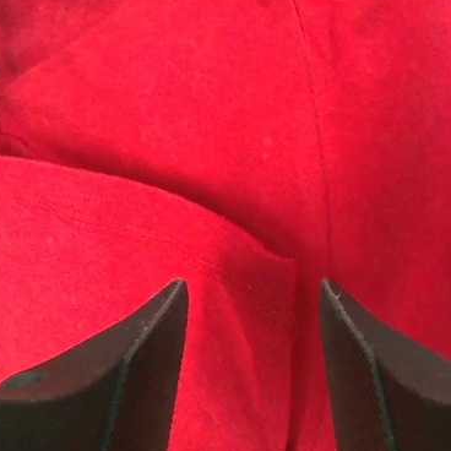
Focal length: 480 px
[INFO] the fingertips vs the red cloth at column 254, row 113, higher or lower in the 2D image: lower
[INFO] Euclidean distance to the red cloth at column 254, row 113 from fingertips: 66 mm
